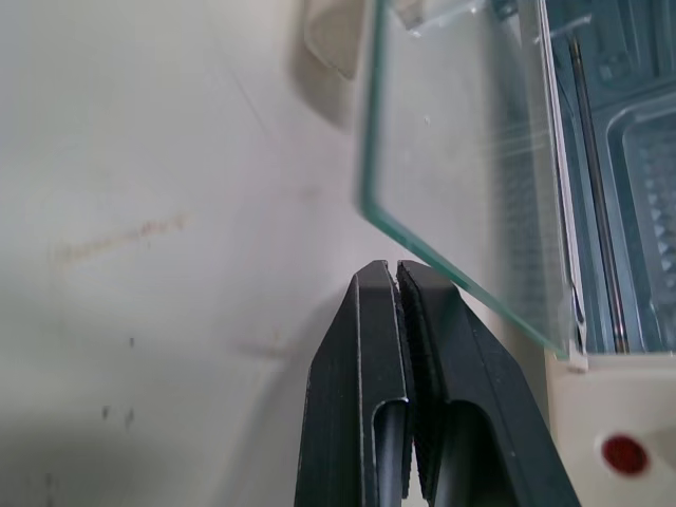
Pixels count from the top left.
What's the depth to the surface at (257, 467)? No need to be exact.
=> Roughly 82 millimetres
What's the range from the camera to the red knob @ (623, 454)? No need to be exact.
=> Roughly 140 millimetres
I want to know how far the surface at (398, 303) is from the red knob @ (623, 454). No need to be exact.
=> Roughly 119 millimetres
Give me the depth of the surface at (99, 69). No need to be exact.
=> Roughly 74 millimetres
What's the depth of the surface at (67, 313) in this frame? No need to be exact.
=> Roughly 64 millimetres
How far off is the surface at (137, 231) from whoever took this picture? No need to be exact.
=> Roughly 74 millimetres
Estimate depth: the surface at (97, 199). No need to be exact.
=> Roughly 70 millimetres
